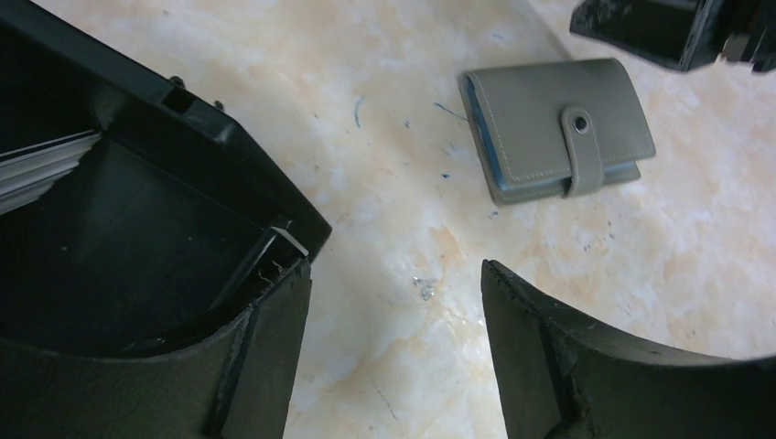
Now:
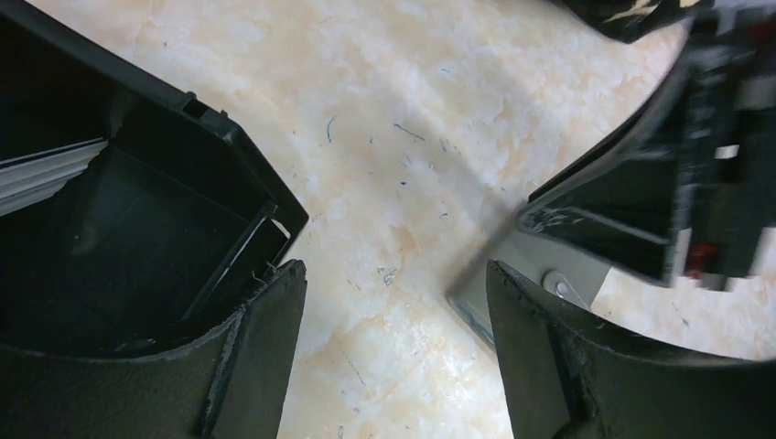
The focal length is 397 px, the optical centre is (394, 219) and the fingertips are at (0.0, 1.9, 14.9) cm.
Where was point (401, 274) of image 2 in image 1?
[441, 287]
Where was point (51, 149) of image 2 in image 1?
[33, 145]
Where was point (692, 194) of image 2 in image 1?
out of view
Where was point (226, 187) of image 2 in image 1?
[232, 188]
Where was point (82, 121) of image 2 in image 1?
[72, 109]
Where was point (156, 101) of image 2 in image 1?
[130, 92]
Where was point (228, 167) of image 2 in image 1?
[228, 171]
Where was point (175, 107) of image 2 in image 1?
[151, 99]
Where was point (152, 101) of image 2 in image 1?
[127, 92]
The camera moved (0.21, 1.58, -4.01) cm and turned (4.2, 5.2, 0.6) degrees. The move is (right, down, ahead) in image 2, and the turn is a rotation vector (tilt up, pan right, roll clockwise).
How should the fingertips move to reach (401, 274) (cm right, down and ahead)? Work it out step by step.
Same point in image 1: (441, 287)
Lens distortion: small
Corrected for the turn = (441, 287) rotated by (-4.2, -5.2, -0.6) degrees = (406, 317)
Disparity in y = 317 − 274 = 43 px
Pixels from centre = 317 − 219 = 98 px
Depth = (focal length × move down − pixels from centre × move ahead) ÷ disparity = (397 × 1.58 − 98 × (-4.01)) ÷ 43 = (627.26 − (-392.98)) ÷ 43 = 1020.24 ÷ 43 = 23.7 cm
Right of the camera = (x − centre x) × depth ÷ focal length = (401 − 394) × 23.7 ÷ 397 = 0.4 cm
Down from the camera = (y − centre y) × depth ÷ focal length = (274 − 219) × 23.7 ÷ 397 = 3.3 cm
Offset = (right, down, depth) − fingertips = (0.4, 3.3, 23.7) − (0.0, 1.9, 14.9) = (0.4, 1.4, 8.8) cm
Between the fingers? no
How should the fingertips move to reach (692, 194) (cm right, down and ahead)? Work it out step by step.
Same point in image 1: out of view, so can't triangulate
Estimated depth ≈ 14.8 cm
Right of the camera ≈ 11.3 cm
Down from the camera ≈ -0.9 cm
Offset = (right, down, depth) − fingertips = (11.3, -0.9, 14.8) − (0.0, 1.9, 14.9) = (11.3, -2.8, -0.1) cm
Between the fingers? no
